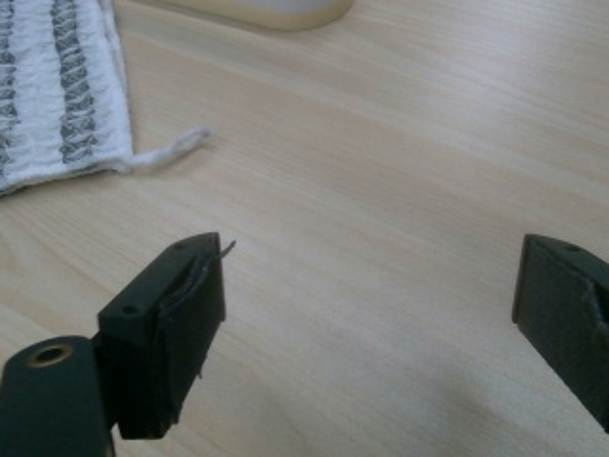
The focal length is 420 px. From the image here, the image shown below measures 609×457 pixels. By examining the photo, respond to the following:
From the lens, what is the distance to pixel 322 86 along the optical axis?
7.67 inches

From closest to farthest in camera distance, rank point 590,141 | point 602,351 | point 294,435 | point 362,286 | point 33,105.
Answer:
point 602,351 < point 294,435 < point 362,286 < point 590,141 < point 33,105

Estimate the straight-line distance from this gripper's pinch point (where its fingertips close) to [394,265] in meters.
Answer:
0.03

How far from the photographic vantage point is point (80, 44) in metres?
0.22

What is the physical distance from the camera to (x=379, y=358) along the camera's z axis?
0.411 feet

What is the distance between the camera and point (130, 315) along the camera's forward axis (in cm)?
6.3

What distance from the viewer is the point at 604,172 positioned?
15.2 centimetres

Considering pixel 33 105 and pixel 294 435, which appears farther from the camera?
pixel 33 105

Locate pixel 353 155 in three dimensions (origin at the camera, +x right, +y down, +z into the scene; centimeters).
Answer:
(2.0, -3.0, 17.0)

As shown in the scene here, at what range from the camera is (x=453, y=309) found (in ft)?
0.43

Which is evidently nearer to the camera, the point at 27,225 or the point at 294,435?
the point at 294,435

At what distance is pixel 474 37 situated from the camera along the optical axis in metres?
0.20

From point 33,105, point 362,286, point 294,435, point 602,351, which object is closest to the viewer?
point 602,351

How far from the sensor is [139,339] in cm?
6.3

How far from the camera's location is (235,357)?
13.1 centimetres

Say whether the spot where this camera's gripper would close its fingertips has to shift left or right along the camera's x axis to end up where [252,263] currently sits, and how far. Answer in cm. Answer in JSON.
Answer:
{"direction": "left", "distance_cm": 3.4}

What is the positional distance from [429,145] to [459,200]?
0.03 m

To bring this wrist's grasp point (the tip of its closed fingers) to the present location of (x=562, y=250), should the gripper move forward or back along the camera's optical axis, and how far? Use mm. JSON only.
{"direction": "back", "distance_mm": 30}

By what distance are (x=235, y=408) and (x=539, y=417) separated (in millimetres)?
87

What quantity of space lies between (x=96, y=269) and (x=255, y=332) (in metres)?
0.07

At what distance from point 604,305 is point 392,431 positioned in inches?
2.72

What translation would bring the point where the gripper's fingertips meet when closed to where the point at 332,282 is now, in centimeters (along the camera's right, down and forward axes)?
(-0.6, 1.2, 2.9)

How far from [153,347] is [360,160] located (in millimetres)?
122

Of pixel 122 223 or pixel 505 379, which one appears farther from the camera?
pixel 122 223

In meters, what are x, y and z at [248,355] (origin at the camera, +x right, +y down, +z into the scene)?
(-0.017, 0.040, 0.131)

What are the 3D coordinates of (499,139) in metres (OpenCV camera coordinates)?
(0.081, -0.037, 0.166)

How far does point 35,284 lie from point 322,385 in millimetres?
109
